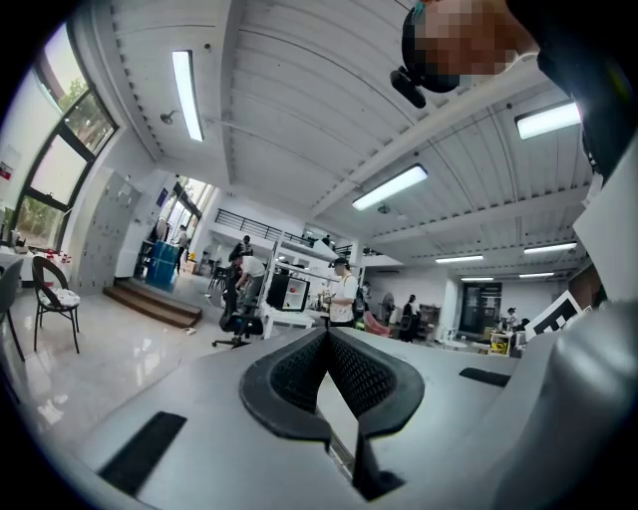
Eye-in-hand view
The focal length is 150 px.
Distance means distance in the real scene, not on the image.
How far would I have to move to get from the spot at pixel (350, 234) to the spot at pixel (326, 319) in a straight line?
around 2.10 meters
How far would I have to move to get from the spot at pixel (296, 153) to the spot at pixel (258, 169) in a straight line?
around 0.92 meters
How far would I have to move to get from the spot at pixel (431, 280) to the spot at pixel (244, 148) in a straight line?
around 6.34 meters
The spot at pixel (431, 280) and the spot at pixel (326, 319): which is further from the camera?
the spot at pixel (431, 280)
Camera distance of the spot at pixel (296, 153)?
around 1.79 meters
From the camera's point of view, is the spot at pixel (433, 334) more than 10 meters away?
no
